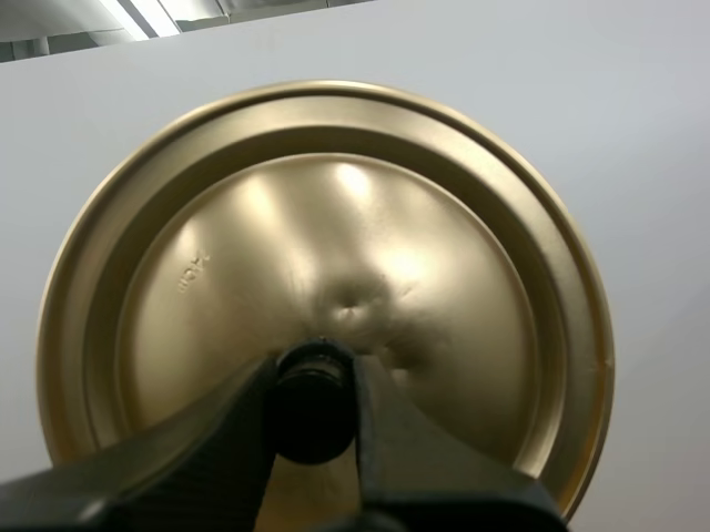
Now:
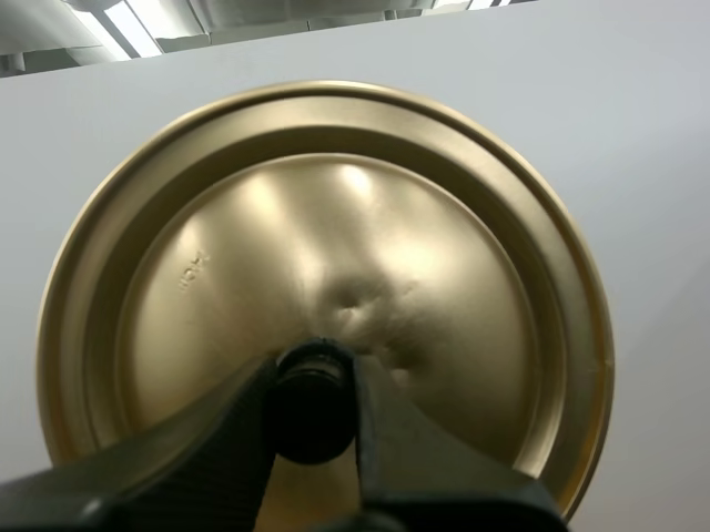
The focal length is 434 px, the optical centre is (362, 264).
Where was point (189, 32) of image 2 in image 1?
[208, 14]
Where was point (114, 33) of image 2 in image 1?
[135, 16]
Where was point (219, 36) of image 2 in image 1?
[237, 16]
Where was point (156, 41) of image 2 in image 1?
[176, 23]
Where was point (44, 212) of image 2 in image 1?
[71, 192]
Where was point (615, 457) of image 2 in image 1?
[640, 444]
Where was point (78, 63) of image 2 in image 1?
[96, 45]
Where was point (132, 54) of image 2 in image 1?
[151, 35]
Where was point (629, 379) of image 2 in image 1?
[657, 366]
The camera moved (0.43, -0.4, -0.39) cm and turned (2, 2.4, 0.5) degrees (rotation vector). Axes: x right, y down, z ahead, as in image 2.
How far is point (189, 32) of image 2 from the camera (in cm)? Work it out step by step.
In image 1: (208, 14)
Lens distortion: small
Without the rotation = (208, 14) rotated by (-2, -2.4, -0.5) degrees = (188, 31)
Shift in x = 188 - 189 = -1 px, too small to triangulate
Estimated depth: about 233.1 cm
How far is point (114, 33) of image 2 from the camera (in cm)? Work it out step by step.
In image 1: (135, 16)
Lens distortion: small
Without the rotation = (135, 16) rotated by (-2, -2.4, -0.5) degrees = (114, 32)
Shift in y = 32 - 33 = -1 px, too small to triangulate
Estimated depth: about 203.0 cm
